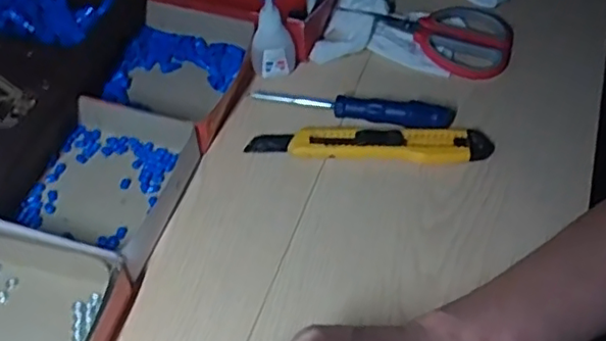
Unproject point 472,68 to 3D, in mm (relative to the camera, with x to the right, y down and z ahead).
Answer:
(141, -85, 526)

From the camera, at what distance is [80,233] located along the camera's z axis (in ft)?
1.483

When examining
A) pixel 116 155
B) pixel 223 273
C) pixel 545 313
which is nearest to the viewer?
pixel 545 313

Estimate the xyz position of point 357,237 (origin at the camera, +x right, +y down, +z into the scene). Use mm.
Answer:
(37, 46, 433)

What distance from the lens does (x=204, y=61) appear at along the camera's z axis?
540 mm

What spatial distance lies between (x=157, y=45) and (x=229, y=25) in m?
0.065

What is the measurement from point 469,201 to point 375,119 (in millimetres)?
95

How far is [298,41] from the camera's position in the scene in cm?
52.1

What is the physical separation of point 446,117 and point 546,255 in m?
0.155

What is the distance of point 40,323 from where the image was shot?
0.411 m

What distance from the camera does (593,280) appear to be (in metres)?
0.348

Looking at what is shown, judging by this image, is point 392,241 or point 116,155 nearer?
point 392,241

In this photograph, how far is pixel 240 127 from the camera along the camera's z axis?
499mm

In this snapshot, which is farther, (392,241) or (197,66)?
(197,66)

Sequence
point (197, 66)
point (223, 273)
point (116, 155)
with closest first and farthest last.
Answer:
point (223, 273), point (116, 155), point (197, 66)

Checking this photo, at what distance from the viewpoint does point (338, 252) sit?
1.397ft

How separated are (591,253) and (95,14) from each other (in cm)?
42.4

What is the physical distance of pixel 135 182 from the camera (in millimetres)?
471

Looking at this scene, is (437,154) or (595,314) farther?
(437,154)

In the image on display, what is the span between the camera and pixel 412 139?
482 mm

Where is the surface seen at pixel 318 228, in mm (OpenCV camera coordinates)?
(11, 39, 434)

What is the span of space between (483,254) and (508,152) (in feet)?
0.294

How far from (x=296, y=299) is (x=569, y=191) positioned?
0.700 ft
